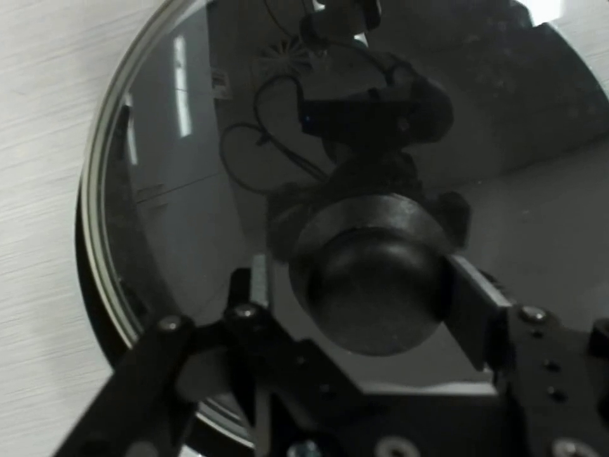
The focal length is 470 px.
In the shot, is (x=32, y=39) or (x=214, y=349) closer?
(x=214, y=349)

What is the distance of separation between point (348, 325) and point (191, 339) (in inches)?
2.67

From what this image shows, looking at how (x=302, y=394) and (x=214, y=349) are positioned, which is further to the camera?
(x=214, y=349)

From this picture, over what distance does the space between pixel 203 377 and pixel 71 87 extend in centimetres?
25.5

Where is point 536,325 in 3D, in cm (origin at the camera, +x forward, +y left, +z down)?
(12.3, -5.9, 2.5)

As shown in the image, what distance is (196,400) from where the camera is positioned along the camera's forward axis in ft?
0.372

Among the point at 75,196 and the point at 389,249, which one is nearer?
the point at 389,249

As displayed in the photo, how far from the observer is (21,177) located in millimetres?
305

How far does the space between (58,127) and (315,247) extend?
22.4 cm

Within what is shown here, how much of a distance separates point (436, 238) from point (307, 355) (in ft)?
0.284

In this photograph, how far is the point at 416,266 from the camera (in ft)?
0.519

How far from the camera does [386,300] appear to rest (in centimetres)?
15.9

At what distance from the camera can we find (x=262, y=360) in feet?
0.327

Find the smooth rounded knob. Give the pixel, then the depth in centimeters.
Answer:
(378, 298), 15.9 centimeters

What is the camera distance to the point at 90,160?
0.197m

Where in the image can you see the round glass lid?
(509, 191)

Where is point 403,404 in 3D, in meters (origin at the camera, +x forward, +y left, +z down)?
(0.094, -0.019, 0.035)

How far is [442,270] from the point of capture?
0.539ft

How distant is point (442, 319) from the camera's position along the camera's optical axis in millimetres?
165
